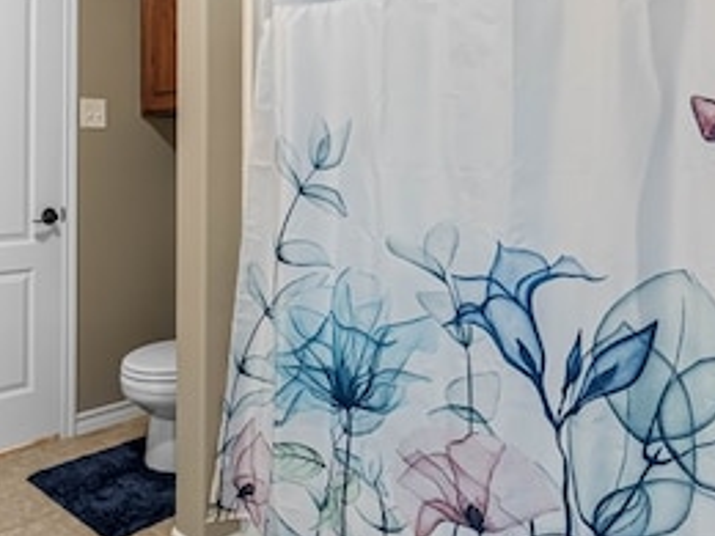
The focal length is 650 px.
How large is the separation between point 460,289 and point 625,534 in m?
0.46

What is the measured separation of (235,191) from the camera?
6.16ft

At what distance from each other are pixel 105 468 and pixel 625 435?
181 centimetres

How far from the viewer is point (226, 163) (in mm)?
1837

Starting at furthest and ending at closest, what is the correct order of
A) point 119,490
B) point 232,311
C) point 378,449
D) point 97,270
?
1. point 97,270
2. point 119,490
3. point 232,311
4. point 378,449

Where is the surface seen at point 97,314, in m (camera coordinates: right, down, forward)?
(-1.14, 0.22, 2.72)

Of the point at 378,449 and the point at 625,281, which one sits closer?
the point at 625,281

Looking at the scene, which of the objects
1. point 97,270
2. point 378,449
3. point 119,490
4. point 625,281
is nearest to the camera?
point 625,281

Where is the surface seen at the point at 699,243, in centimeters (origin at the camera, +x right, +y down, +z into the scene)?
(49, -6, 123)

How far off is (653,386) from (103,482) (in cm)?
181

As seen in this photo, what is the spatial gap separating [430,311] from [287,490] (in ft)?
2.09

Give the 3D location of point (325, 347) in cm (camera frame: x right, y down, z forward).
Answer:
(-10, 18, 165)

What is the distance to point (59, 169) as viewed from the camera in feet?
8.09

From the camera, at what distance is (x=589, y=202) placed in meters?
1.30

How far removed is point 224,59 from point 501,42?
79cm

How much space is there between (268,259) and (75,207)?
125 centimetres

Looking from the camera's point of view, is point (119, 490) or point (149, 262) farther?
point (149, 262)

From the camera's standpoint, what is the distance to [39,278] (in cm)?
247

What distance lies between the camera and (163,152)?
291 cm

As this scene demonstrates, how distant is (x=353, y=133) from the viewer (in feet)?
5.10

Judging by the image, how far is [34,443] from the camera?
8.31 ft

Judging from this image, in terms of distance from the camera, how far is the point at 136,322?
2.90 m

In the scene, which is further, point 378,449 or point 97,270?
point 97,270
